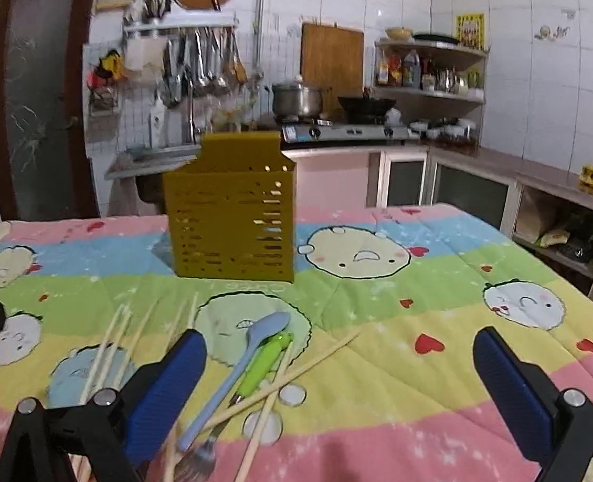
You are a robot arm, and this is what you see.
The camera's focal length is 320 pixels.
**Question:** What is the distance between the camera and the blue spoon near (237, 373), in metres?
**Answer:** 0.238

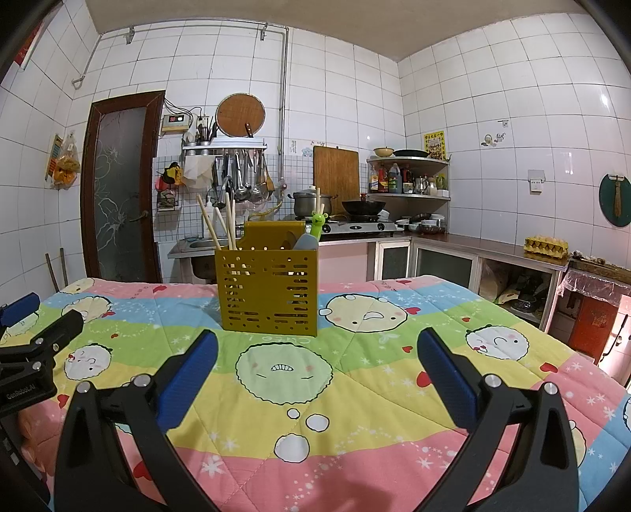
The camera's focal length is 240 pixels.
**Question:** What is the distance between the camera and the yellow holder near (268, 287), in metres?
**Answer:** 0.344

